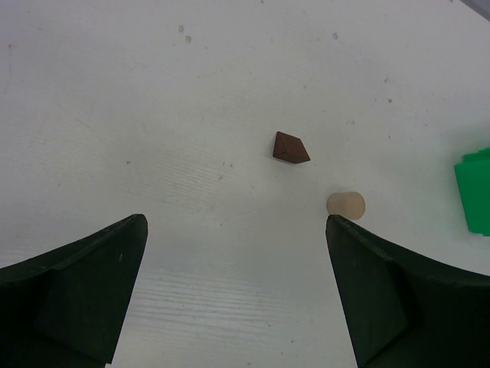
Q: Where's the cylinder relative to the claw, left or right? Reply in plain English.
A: To line up with the cylinder, the gripper must shift right.
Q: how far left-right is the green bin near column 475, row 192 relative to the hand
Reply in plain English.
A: Relative to the jaws, the side-to-side position of the green bin is 31.7 cm to the right.
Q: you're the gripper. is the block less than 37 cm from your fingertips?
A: yes
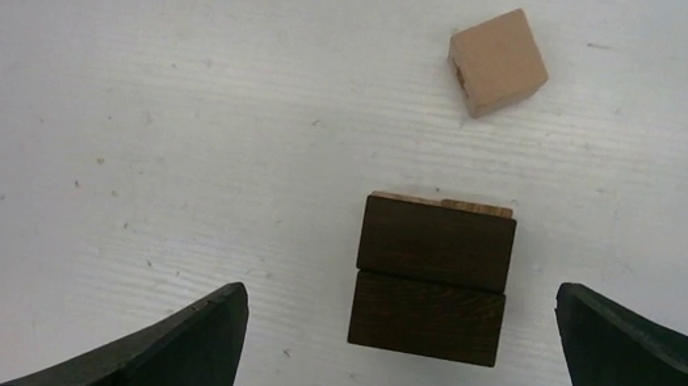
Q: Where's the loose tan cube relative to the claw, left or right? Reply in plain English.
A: To line up with the loose tan cube, the gripper must shift right.
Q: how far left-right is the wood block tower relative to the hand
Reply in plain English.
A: Relative to the jaws, the side-to-side position of the wood block tower is 0.9 cm to the right.
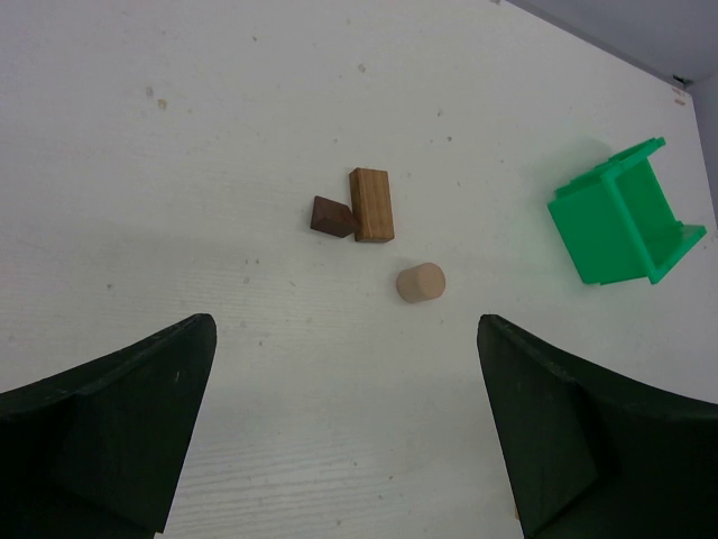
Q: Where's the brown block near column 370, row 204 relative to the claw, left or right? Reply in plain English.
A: To line up with the brown block near column 370, row 204, the gripper must shift right.
